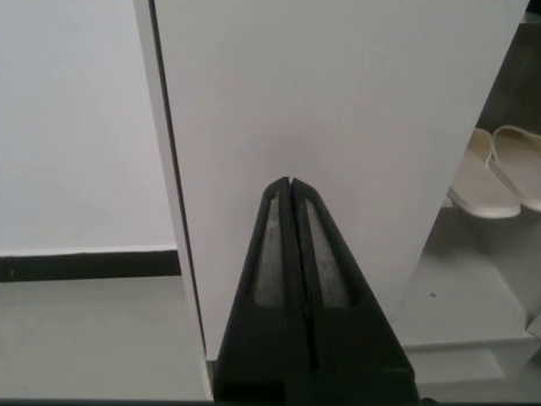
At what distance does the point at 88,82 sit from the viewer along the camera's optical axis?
0.585 m

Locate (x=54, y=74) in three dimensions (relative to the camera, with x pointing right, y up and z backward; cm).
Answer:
(-33.4, 19.9, -57.3)

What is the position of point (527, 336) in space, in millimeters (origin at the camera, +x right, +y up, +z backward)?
(418, -217, -616)

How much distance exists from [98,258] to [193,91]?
0.653m

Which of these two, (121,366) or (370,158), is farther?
(121,366)

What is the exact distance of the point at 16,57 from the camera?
0.553 metres

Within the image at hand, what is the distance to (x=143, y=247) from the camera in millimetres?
819

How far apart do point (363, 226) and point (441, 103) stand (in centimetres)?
14.5

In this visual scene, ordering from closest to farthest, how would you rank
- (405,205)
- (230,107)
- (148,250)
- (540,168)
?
(230,107), (405,205), (540,168), (148,250)

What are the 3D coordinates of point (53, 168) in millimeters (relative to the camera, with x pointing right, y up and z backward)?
(-398, 62, -679)

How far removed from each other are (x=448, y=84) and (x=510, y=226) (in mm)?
484

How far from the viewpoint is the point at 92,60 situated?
22.28 inches

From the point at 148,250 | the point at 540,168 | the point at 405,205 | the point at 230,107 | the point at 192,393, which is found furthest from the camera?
the point at 148,250

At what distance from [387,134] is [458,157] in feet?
0.264

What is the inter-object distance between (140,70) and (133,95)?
0.143ft

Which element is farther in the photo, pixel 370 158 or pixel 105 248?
pixel 105 248

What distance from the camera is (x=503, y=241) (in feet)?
2.299

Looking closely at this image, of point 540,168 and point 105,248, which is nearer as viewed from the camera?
point 540,168

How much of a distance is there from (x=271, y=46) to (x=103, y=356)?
701 millimetres

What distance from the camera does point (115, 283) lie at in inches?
33.61

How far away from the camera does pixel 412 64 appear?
295 millimetres

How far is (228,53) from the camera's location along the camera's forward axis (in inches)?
10.74

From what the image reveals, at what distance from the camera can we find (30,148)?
2.126 feet
